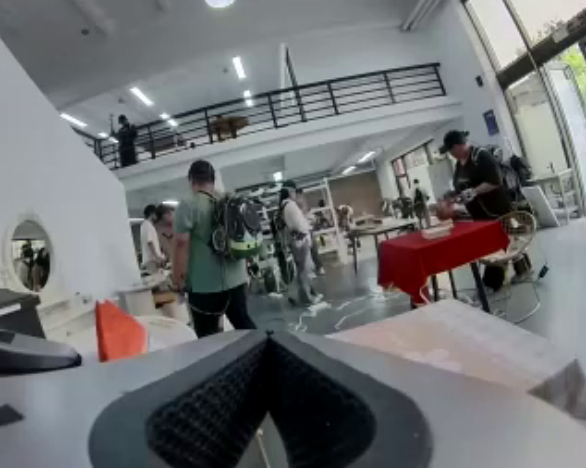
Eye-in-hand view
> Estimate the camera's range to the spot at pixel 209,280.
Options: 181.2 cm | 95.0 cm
181.2 cm
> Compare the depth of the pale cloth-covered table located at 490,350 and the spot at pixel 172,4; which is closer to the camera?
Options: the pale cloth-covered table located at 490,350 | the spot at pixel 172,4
the pale cloth-covered table located at 490,350
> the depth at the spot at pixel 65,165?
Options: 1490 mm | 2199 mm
2199 mm
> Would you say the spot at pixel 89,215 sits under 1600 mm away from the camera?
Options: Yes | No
No
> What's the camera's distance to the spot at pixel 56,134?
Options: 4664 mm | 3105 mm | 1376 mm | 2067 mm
2067 mm
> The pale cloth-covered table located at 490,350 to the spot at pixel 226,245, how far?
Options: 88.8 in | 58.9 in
58.9 in
